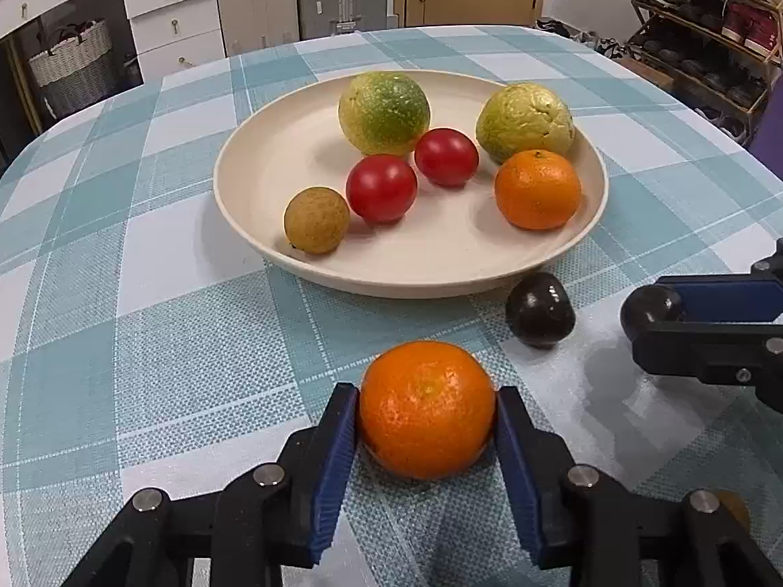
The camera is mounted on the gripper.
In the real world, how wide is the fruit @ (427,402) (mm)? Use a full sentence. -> The width of the fruit @ (427,402) is 36 mm.
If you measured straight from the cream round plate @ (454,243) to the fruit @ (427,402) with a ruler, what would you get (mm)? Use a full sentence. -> From the cream round plate @ (454,243) to the fruit @ (427,402) it is 94 mm.
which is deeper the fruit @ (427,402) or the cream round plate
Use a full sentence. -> Seen from the camera, of the fruit @ (427,402) and the cream round plate the further one is the cream round plate.
